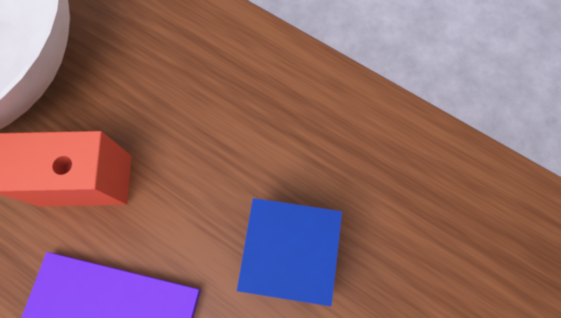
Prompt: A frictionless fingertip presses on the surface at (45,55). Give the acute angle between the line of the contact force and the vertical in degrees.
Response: 81

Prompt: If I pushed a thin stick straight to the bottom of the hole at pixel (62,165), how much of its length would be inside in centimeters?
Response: 1.5

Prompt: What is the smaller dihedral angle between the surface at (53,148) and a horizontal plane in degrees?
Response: 0

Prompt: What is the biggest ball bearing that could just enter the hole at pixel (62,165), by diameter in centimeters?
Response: 1.2

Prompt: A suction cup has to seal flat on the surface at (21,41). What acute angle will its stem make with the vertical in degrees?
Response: 0

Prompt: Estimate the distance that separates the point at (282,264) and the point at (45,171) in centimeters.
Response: 14.8

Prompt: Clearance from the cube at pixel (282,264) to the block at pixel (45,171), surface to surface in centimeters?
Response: 9.1

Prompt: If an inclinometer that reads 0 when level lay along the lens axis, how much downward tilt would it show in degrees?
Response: 74

